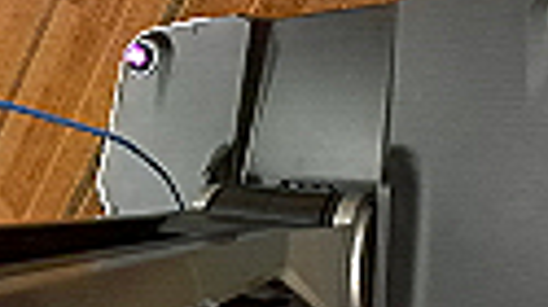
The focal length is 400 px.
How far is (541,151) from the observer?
36.7 centimetres

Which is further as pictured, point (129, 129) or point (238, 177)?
point (129, 129)

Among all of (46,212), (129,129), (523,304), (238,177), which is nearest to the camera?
(523,304)

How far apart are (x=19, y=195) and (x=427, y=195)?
1.121m

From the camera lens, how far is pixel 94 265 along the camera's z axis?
0.490ft

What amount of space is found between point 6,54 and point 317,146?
108.6 cm

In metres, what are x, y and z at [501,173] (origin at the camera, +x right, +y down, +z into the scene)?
(0.219, 0.019, 0.377)

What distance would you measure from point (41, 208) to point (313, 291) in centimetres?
102.7

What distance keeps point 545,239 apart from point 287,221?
0.238 meters

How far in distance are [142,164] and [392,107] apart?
13.71 inches

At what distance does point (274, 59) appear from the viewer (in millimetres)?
546

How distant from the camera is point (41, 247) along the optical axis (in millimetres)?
215

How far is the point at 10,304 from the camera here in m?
0.124

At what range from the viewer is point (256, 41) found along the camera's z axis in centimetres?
53.7

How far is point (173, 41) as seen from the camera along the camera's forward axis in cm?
58.4

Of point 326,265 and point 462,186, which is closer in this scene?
point 326,265

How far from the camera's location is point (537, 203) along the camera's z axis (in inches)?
14.32

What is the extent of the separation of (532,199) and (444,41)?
18.0 cm

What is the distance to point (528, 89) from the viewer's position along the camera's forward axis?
0.378 meters

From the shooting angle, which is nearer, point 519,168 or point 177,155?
point 519,168

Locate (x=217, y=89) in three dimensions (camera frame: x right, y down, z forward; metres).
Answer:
(-0.075, -0.085, 0.530)

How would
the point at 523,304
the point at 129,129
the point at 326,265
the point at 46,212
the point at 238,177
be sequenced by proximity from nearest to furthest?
the point at 326,265 < the point at 523,304 < the point at 238,177 < the point at 129,129 < the point at 46,212

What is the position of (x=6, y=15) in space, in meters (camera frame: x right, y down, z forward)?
(-0.781, -0.405, 1.173)
